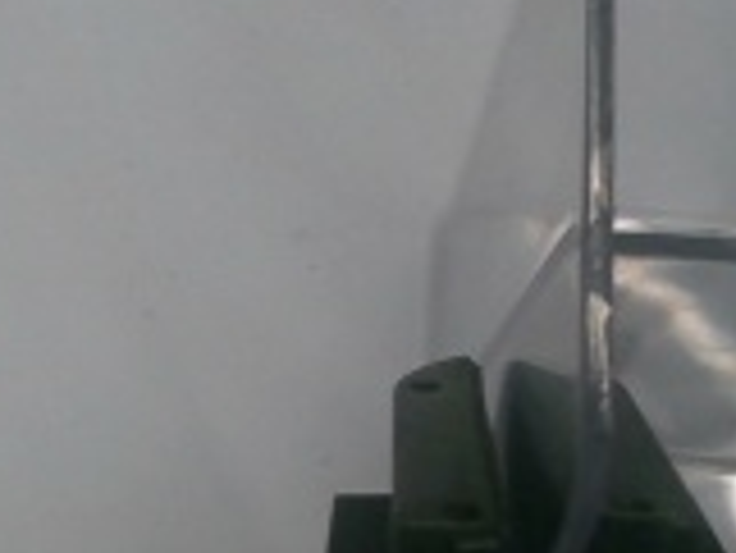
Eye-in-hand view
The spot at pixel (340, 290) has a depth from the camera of 171 mm.
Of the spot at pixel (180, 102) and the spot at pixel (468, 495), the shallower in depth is the spot at pixel (468, 495).
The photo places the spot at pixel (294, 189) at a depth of 175 mm.
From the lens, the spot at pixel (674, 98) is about 194 mm away.
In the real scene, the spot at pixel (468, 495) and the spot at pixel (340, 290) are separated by 94 mm, point to point.
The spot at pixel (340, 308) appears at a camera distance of 170 mm.
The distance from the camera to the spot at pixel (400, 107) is 184 mm.
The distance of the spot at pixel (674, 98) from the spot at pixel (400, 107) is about 54 mm.
